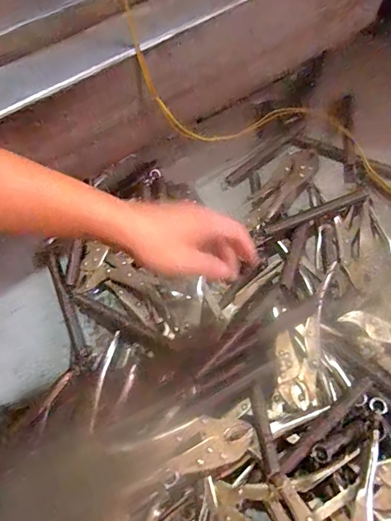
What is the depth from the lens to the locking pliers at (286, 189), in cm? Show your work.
Opposite edges: (314, 150), (247, 228)
True span across the view ≈ 18.1 cm
Span in the image = sqrt((314 - 247)^2 + (228 - 150)^2) = 103 px
Focal length ≈ 420 px
Depth = focal length * true span / span in the image = 420 * 18.1 / 103 = 73.8 cm
